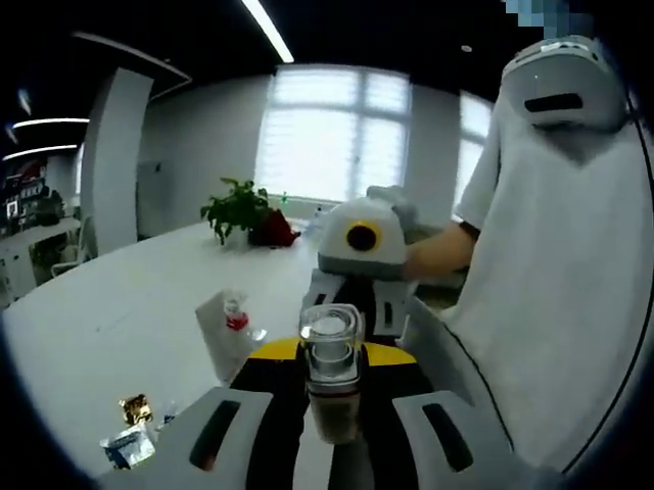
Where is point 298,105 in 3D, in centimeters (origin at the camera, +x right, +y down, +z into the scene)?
(-40.0, -169.5, 222.5)

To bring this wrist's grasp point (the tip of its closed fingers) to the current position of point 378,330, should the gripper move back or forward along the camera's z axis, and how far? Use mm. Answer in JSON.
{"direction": "forward", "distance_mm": 25}

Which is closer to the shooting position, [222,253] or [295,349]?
[295,349]

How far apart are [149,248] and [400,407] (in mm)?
1246

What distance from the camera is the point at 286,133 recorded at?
231.8cm

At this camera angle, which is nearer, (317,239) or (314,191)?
(317,239)

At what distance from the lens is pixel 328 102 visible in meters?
2.202

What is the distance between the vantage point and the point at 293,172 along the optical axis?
2.434 m

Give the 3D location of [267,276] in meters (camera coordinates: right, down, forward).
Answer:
(-0.244, 0.117, 0.791)

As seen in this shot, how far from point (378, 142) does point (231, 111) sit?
1.933 m

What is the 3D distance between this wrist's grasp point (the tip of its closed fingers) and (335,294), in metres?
0.059

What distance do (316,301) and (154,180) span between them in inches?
143.99

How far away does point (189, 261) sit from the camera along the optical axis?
785 mm

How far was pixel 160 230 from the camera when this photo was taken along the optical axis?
8.469 feet

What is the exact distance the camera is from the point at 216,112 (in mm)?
2215

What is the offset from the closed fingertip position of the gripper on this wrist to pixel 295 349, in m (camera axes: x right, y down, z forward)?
(-0.016, 0.002, -0.024)

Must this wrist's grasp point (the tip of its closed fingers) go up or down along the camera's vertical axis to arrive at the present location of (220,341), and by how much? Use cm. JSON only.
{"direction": "down", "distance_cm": 9.5}

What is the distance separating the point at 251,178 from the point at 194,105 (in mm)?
1578

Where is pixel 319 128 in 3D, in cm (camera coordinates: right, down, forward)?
(-14.8, -137.7, 229.0)

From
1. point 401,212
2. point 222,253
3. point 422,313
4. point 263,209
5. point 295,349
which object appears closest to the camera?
point 295,349

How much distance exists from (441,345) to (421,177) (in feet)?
7.952

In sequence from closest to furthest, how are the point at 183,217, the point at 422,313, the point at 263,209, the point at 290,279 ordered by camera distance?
the point at 422,313, the point at 290,279, the point at 263,209, the point at 183,217

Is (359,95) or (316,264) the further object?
(359,95)

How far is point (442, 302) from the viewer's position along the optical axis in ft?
7.337

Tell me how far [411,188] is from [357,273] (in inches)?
94.99

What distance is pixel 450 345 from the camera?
22.9cm

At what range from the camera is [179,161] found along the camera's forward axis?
7.723 ft
